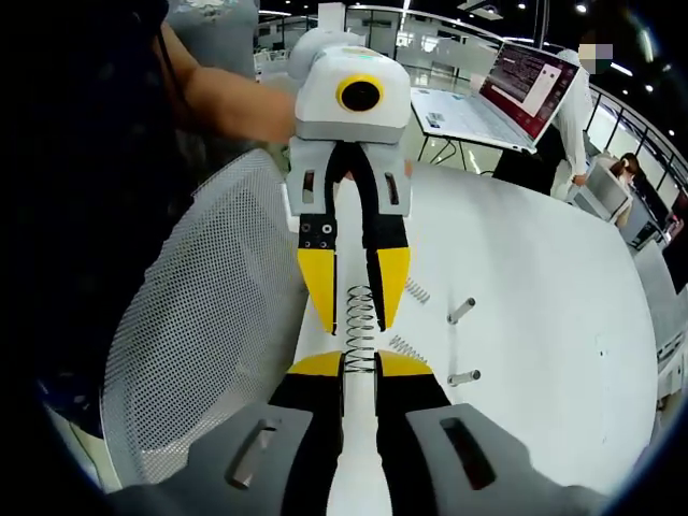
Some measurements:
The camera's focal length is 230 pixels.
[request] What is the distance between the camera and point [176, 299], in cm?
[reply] about 15.8 centimeters
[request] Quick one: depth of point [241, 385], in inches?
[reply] about 8.4 inches
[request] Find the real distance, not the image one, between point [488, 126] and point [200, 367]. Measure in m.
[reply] about 0.629 meters
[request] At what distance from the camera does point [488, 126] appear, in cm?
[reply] about 37.4 centimeters
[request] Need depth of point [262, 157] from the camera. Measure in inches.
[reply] about 9.3 inches
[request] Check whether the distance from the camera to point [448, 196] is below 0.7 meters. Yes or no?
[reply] yes
